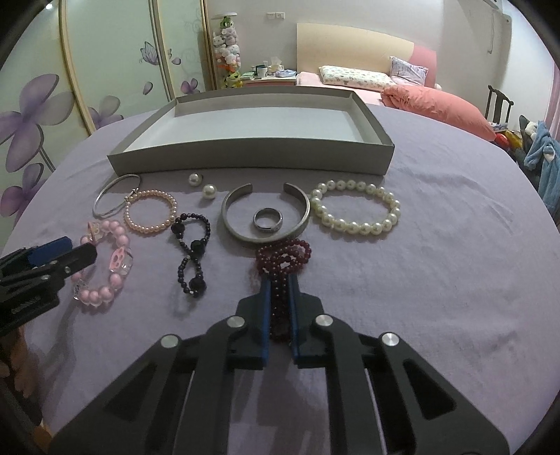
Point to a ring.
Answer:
[268, 228]

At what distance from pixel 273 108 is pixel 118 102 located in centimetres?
109.1

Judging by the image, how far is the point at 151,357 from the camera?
51mm

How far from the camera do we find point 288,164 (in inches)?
7.69

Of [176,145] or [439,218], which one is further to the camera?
[176,145]

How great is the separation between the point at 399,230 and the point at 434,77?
8.201 ft

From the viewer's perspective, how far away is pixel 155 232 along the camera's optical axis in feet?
0.522

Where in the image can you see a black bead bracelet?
(194, 245)

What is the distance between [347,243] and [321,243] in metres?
0.019

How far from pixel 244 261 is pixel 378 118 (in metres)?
0.318

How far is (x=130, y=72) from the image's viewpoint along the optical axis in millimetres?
763

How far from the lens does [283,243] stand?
14.6cm

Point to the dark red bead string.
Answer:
(284,256)

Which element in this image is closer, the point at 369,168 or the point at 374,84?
the point at 369,168

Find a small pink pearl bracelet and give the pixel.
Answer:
[173, 207]

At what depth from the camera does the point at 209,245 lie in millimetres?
149

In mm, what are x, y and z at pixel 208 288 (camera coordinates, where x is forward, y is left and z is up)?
(129, 45, -38)

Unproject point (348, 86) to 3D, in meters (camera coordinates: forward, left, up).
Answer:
(1.374, -0.548, 1.123)

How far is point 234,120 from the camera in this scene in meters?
0.286

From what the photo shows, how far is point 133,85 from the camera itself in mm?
836

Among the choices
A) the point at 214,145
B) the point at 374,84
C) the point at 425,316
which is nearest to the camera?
the point at 425,316

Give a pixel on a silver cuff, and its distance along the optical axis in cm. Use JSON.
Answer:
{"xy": [226, 215], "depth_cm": 16.6}

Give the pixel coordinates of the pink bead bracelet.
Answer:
(119, 242)
